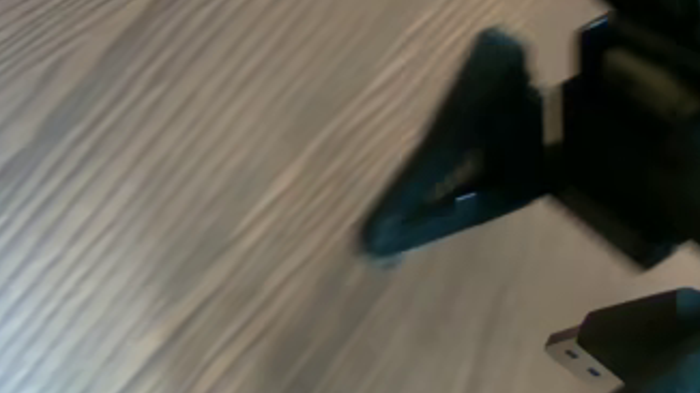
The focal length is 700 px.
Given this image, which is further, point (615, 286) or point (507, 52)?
point (615, 286)

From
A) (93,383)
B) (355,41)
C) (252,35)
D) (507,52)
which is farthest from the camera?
(355,41)

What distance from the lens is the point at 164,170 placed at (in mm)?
367

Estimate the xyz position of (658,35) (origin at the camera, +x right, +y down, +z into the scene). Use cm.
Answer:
(8.1, -4.2, 18.0)

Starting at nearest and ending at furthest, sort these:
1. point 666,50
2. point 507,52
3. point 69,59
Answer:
point 666,50
point 507,52
point 69,59

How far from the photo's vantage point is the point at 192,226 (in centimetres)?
36.4

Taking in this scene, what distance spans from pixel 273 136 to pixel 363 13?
136 mm

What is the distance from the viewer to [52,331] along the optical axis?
0.307m

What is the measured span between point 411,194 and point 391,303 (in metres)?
0.213

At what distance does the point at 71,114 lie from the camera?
352 mm

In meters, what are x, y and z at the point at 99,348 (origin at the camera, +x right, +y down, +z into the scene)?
(-0.111, 0.068, 0.315)

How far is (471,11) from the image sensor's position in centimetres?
57.6

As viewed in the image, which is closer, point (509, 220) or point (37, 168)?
point (37, 168)

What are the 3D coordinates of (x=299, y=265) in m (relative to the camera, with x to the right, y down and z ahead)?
(-0.027, 0.039, 0.390)

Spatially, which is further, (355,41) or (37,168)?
(355,41)

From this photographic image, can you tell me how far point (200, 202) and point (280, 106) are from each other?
8.7 centimetres

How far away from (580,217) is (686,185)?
53 millimetres

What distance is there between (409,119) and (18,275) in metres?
0.269

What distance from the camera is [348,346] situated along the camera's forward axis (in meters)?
0.387

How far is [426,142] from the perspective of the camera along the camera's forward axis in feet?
0.698

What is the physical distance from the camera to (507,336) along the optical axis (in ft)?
1.507

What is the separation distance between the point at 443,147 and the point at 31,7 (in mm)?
251

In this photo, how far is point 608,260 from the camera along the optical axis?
55.8 centimetres
